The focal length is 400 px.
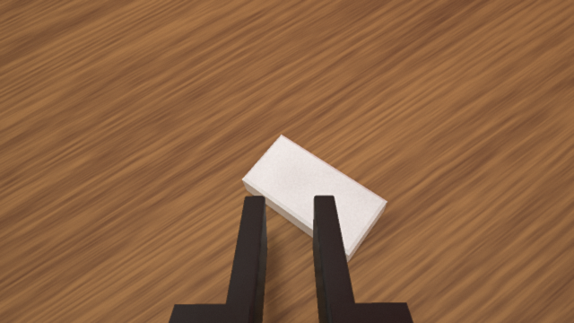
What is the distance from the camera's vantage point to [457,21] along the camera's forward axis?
22.0 centimetres

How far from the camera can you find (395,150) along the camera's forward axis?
0.187m

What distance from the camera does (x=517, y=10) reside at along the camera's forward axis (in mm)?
220

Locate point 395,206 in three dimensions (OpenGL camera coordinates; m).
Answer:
(0.047, -0.020, -0.175)

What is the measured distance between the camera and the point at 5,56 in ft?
0.785

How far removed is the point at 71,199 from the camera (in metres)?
0.191

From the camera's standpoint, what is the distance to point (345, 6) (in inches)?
9.16

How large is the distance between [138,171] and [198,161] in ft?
0.097

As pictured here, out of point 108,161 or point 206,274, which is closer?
point 206,274

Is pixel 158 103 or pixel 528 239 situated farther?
pixel 158 103

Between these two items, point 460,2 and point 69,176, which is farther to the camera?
point 460,2

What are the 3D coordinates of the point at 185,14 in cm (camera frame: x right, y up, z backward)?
(-6.1, 8.8, -24.2)

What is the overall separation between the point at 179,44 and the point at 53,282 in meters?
0.138

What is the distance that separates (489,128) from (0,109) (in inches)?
10.02

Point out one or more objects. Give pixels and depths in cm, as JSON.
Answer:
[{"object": "block", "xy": [307, 178], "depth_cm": 16.9}]

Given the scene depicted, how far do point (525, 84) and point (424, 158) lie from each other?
0.218 ft

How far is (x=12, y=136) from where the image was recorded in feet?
0.693

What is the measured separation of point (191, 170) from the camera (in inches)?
7.58
